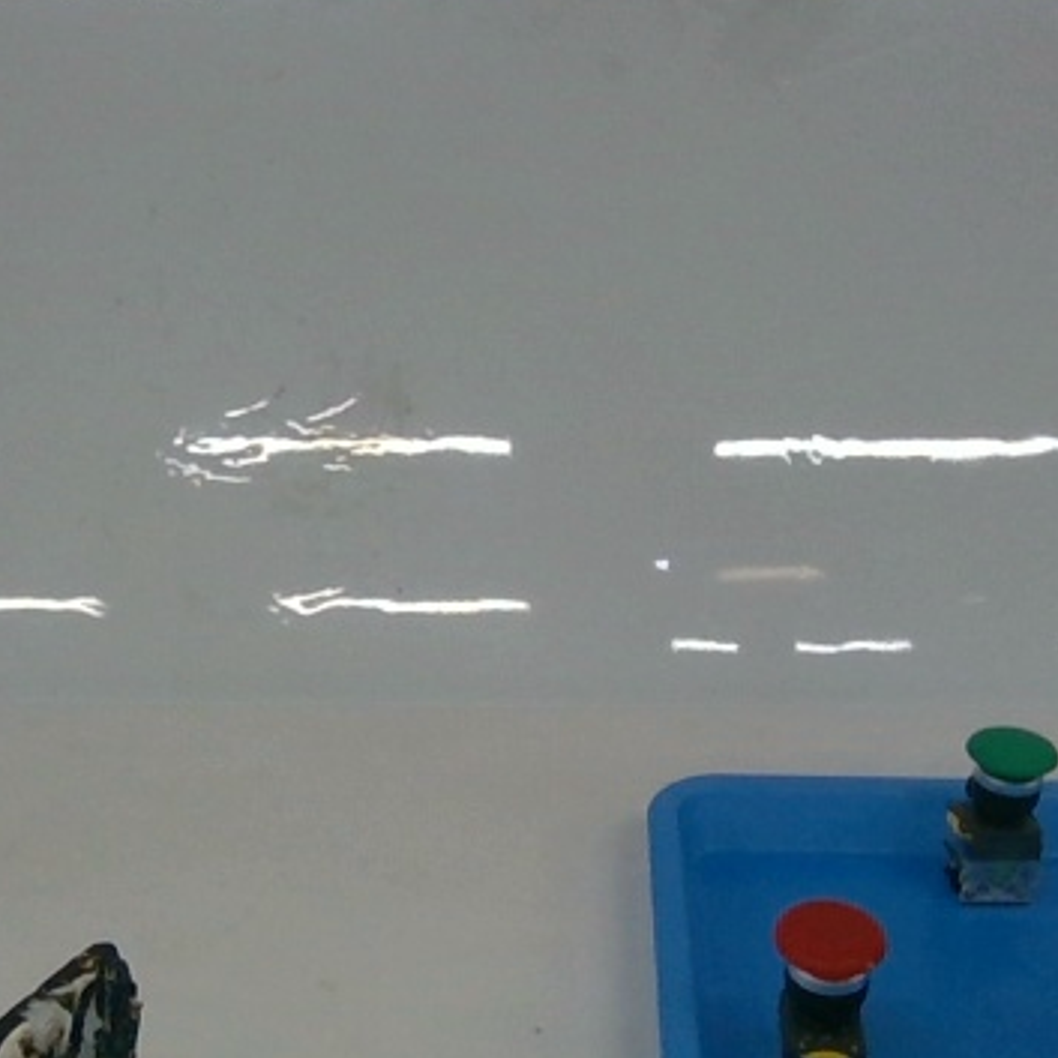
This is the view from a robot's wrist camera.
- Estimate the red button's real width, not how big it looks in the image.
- 3.6 cm.
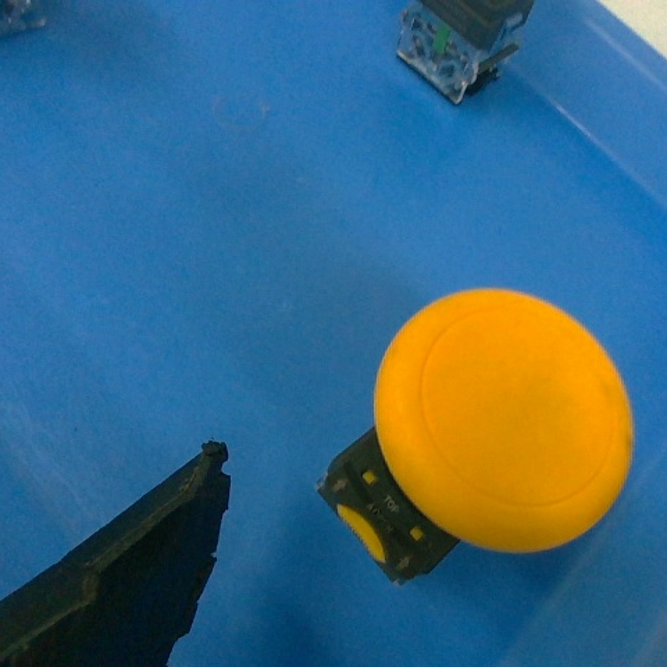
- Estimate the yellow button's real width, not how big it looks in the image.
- 3.8 cm.
